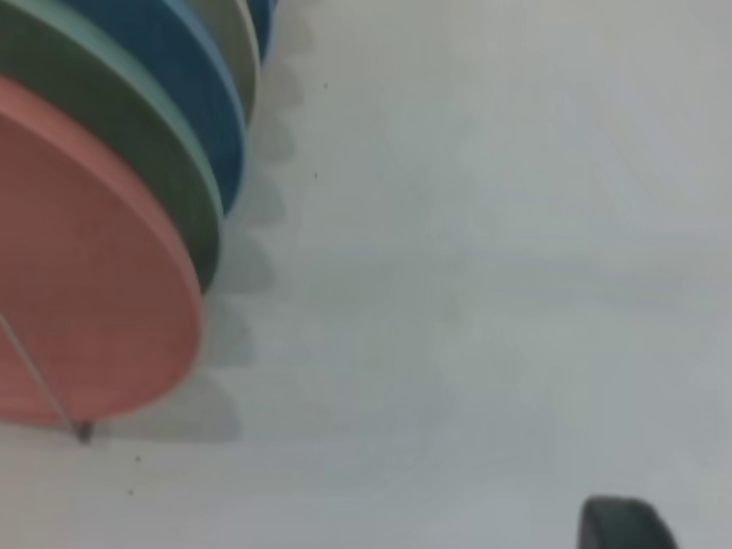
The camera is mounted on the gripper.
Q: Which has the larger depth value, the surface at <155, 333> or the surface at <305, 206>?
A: The surface at <305, 206>.
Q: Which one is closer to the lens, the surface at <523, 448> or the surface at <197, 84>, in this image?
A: The surface at <197, 84>.
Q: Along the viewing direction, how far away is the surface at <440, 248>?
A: Approx. 51.4 cm.
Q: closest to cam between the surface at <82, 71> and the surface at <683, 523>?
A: The surface at <82, 71>.
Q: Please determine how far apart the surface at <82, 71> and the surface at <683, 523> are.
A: Approx. 29.5 cm.
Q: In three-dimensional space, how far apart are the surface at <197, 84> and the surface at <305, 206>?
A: Approx. 16.0 cm.
